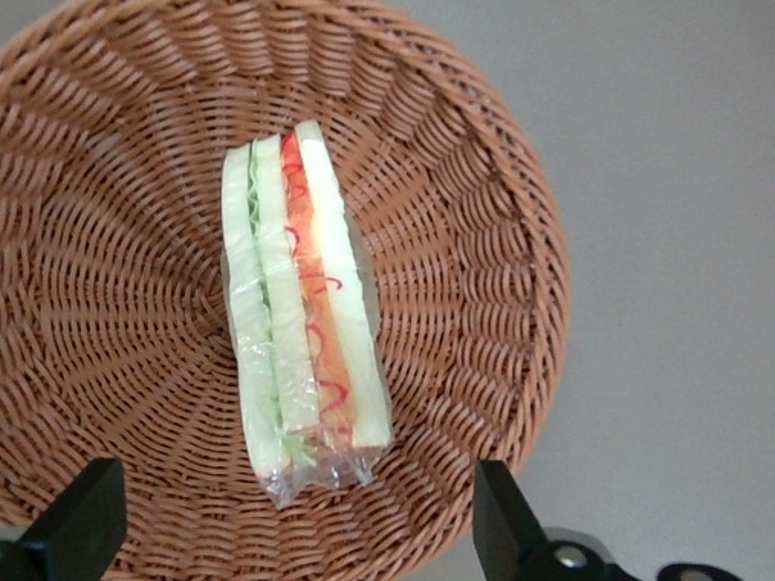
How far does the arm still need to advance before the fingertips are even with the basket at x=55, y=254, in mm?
Roughly 141 mm ahead of the tips.

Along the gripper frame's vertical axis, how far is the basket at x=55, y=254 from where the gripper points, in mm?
It's 42 mm up.

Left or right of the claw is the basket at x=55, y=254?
Left, that's it.

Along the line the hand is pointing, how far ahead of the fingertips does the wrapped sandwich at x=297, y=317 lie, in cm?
Approx. 5.4 cm.

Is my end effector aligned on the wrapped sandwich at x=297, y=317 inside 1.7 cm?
No

